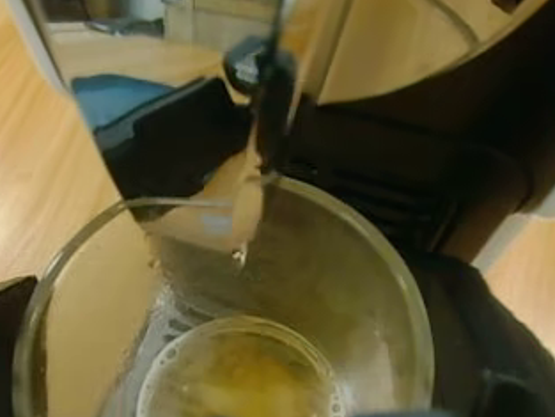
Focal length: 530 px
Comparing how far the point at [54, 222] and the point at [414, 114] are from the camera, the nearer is the point at [414, 114].
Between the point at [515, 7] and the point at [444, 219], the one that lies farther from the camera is the point at [444, 219].
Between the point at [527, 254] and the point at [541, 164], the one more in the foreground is the point at [541, 164].
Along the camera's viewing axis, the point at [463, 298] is 0.096 metres out.
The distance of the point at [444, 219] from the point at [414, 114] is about 0.026 metres.
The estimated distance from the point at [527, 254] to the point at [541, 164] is 0.149 metres.
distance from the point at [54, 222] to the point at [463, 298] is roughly 0.185 metres
